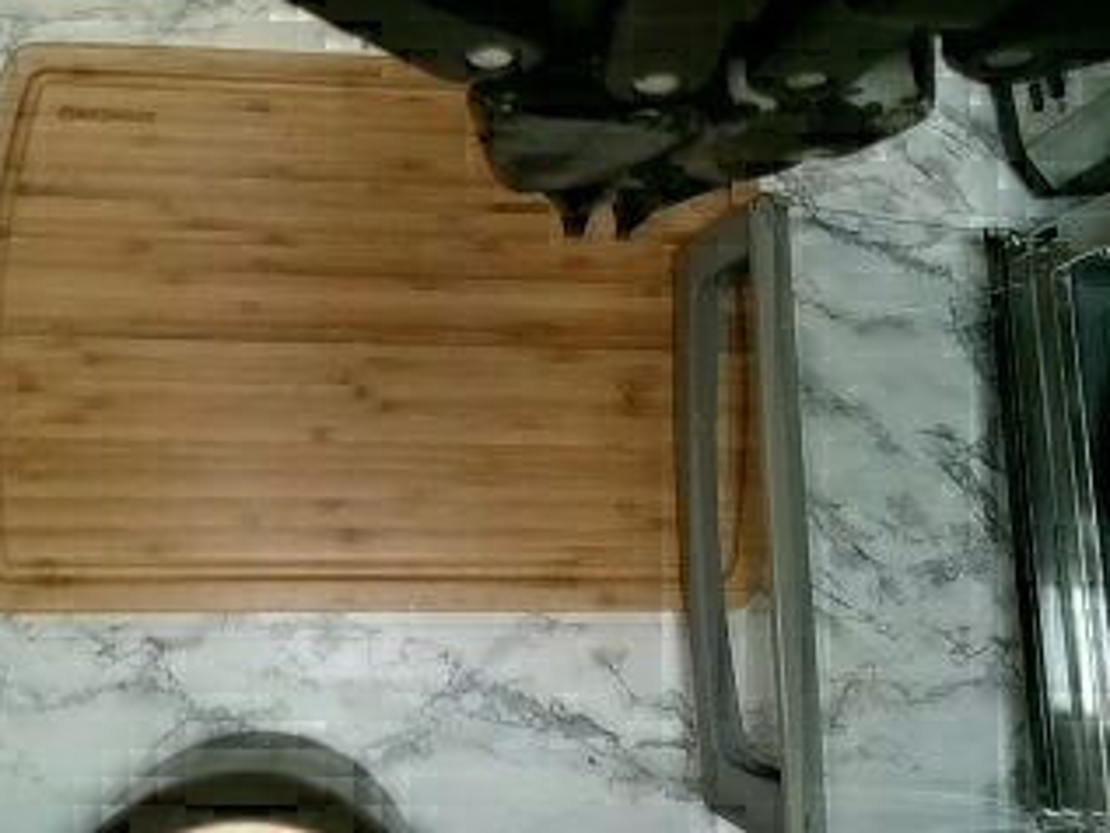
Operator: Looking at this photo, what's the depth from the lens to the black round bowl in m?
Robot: About 0.519 m.
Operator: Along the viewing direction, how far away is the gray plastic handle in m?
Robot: About 0.527 m.
